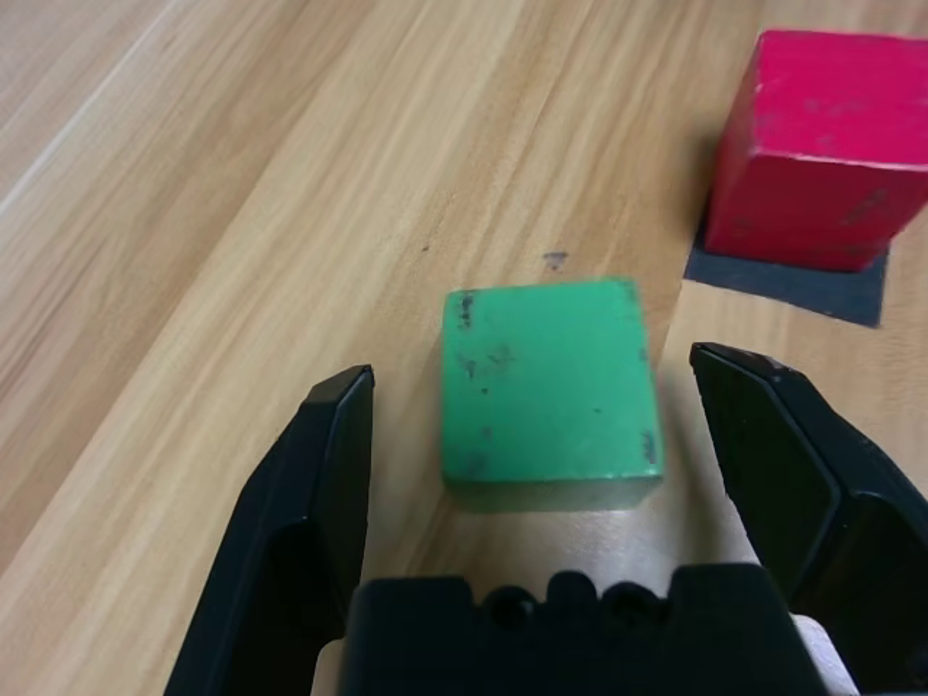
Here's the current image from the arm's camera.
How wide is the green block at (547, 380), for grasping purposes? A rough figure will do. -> Something like 4 cm.
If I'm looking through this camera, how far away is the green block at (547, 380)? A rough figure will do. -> Approximately 12 cm.
